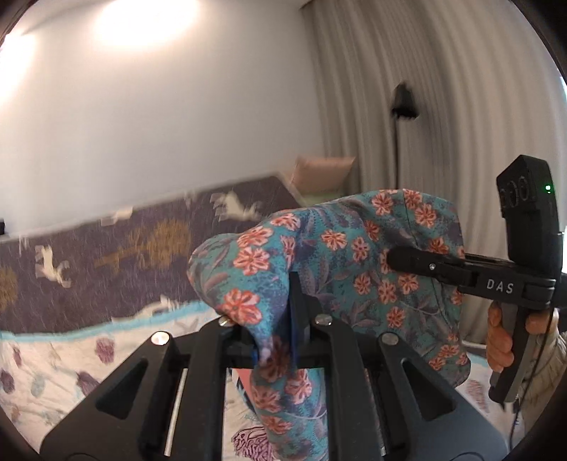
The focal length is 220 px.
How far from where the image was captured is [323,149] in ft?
4.679

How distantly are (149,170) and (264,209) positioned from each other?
600 mm

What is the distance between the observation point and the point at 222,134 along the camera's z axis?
3.453 ft

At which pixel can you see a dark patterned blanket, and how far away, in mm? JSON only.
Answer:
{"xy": [117, 248], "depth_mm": 735}

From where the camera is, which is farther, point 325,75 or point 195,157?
point 325,75

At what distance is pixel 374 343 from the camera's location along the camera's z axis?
6.3cm

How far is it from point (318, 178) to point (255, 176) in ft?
1.128

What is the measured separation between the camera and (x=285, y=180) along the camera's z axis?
1.220 m

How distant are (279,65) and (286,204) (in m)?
0.908

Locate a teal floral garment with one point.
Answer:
(340, 270)

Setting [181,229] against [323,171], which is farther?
[323,171]

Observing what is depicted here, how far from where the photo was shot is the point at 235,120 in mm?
1071

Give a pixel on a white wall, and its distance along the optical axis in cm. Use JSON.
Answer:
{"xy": [160, 123], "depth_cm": 86.8}

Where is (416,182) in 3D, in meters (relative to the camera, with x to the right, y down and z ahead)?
(0.740, -0.216, 0.946)

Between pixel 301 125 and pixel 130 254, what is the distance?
120.4 cm

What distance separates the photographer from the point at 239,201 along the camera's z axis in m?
1.039

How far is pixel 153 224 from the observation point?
0.853 m

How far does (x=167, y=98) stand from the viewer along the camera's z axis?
85.2 centimetres

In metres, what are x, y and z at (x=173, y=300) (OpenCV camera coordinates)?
(-0.356, 0.270, 0.678)
